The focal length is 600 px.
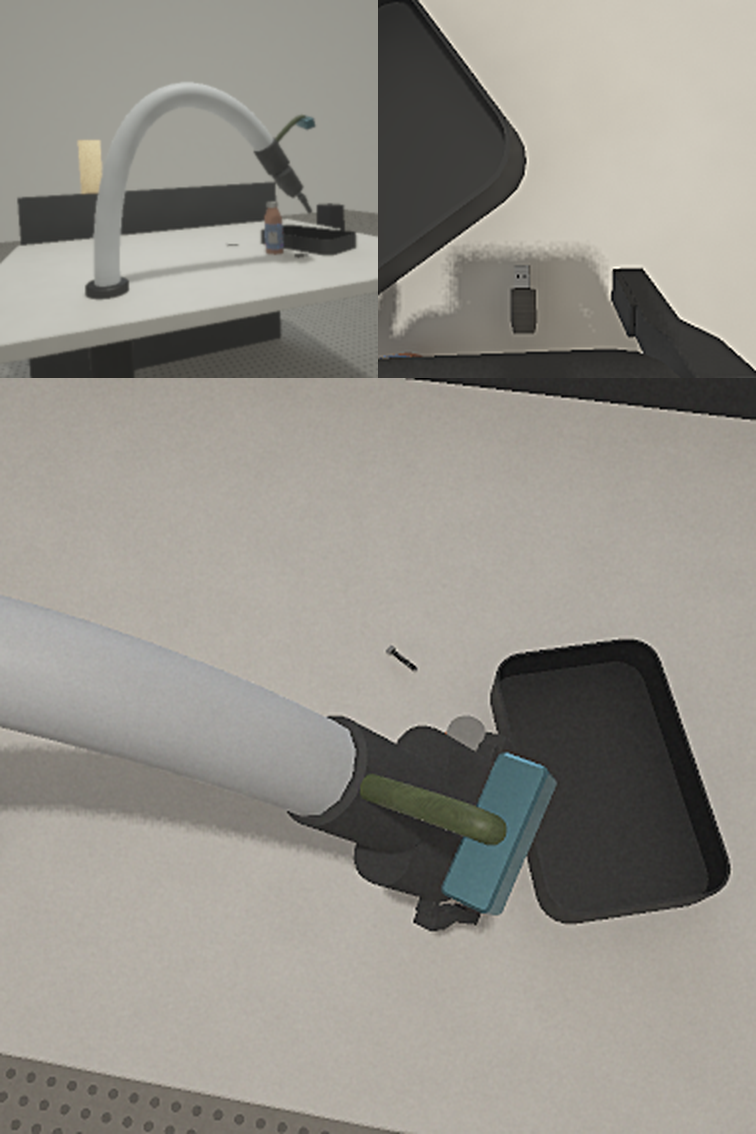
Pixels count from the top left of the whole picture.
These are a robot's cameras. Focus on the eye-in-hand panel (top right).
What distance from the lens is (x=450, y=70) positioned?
36.0 centimetres

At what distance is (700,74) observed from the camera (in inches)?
13.56

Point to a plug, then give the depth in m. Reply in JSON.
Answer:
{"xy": [523, 301], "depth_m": 0.325}

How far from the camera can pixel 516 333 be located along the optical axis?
333mm

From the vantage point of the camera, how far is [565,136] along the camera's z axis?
0.35m

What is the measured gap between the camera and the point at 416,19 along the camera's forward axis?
0.37 m
